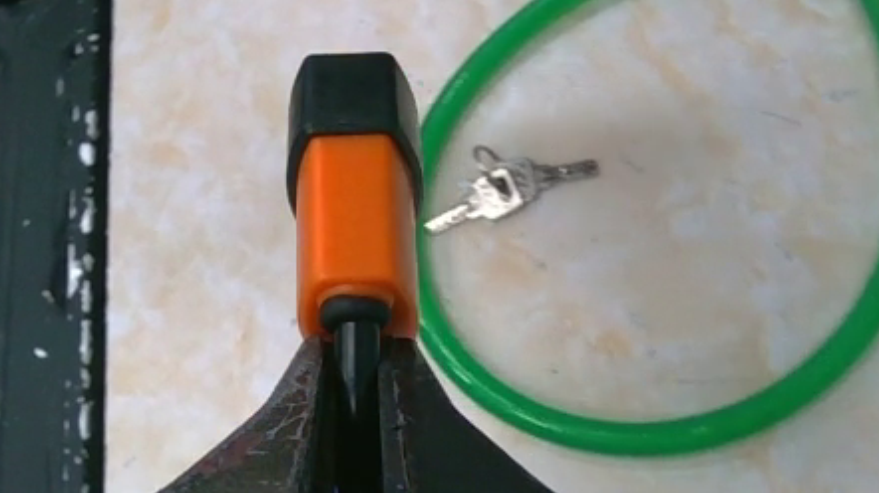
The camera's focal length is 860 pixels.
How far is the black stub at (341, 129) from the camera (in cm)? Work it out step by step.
Physical size: about 2.1 cm
Endpoints: (288, 128), (417, 132)
Size in pixels = sqrt((417 - 288)^2 + (132 - 128)^2) = 129 px
Depth = focal length * physical size / size in pixels = 860 * 2.1 / 129 = 14.0 cm
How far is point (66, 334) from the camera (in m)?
0.376
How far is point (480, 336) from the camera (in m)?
0.331
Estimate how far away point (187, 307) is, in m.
0.367
